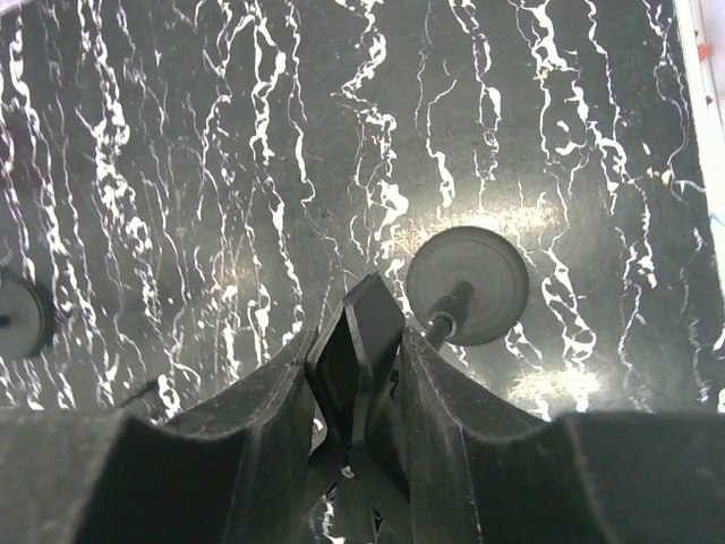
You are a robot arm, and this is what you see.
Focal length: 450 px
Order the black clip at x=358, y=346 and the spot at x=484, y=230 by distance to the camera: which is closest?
the black clip at x=358, y=346
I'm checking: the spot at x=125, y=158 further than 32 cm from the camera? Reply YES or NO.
YES
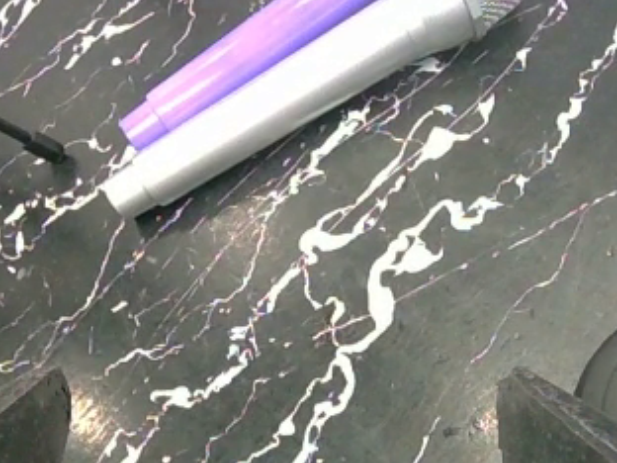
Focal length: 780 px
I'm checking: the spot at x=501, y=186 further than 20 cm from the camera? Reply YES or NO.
YES
